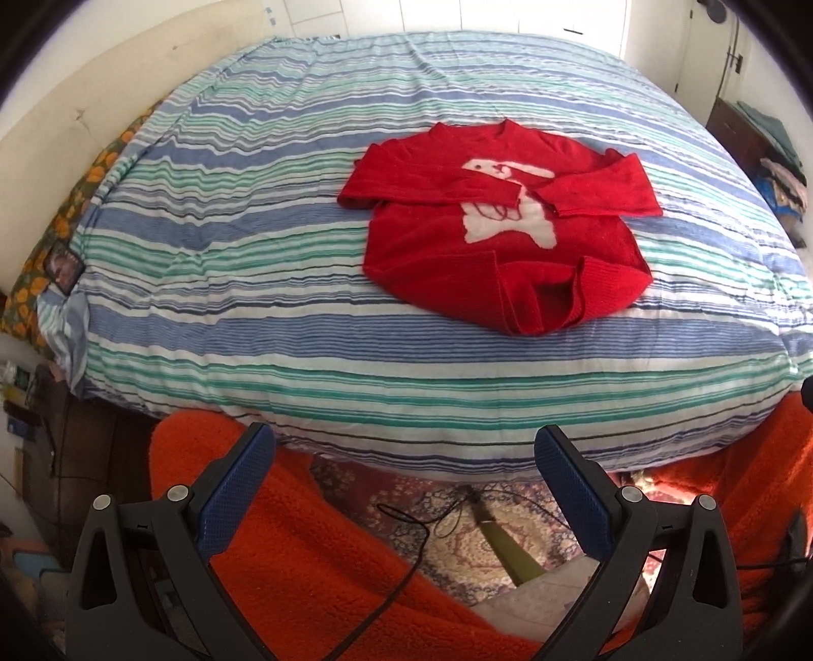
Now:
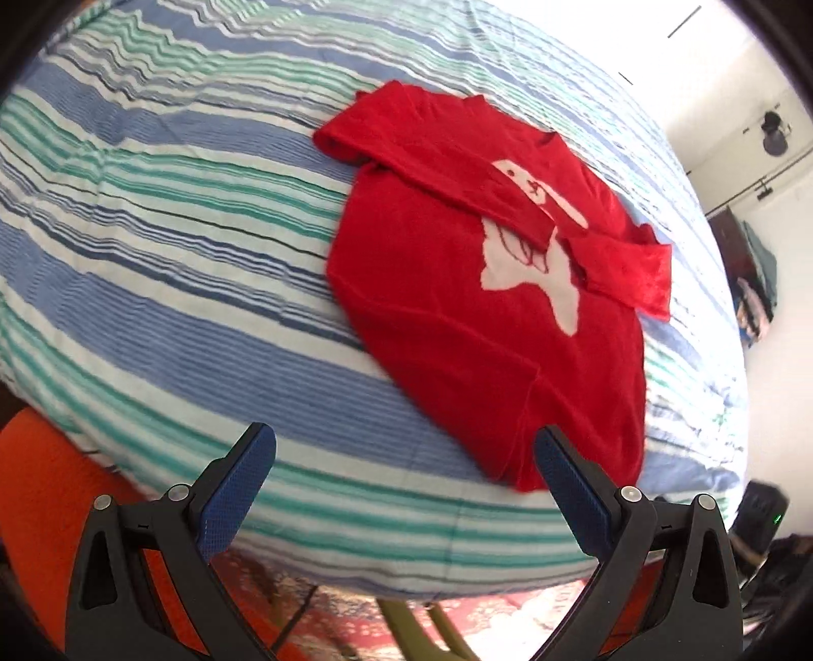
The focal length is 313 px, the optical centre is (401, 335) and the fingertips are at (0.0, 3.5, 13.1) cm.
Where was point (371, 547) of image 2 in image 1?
[436, 422]
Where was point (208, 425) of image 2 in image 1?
[320, 365]
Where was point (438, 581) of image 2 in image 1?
[497, 445]
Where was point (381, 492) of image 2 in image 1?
[435, 382]
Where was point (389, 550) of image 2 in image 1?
[449, 423]
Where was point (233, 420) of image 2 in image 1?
[334, 358]
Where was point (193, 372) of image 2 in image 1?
[305, 342]
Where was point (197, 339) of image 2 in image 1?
[303, 326]
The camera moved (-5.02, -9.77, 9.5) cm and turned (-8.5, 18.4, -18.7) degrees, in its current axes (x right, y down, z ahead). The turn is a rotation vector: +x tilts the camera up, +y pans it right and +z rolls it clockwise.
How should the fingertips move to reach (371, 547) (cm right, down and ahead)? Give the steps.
In image 1: (436, 422)
Lens distortion: too large to triangulate
Estimated depth ~ 15.1 cm
Right of the camera ~ -1.7 cm
Down from the camera ~ 12.2 cm
From the fingertips = (right, down, depth) - fingertips = (-1.7, 12.2, 15.1) - (0.0, 3.5, 13.1) = (-1.7, 8.7, 2.0) cm
Between the fingers? no
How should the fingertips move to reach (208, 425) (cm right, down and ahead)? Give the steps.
In image 1: (320, 365)
Lens distortion: too large to triangulate
Estimated depth ~ 14.1 cm
Right of the camera ~ -10.4 cm
Down from the camera ~ 4.8 cm
From the fingertips = (right, down, depth) - fingertips = (-10.4, 4.8, 14.1) - (0.0, 3.5, 13.1) = (-10.4, 1.3, 1.0) cm
Between the fingers? no
